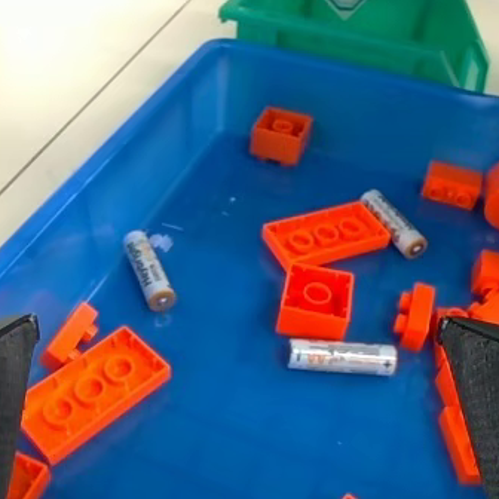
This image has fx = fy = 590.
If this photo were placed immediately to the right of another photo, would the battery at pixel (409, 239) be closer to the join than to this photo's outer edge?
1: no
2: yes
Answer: 1
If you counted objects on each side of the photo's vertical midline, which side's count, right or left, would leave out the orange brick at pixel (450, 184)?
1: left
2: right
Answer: 1
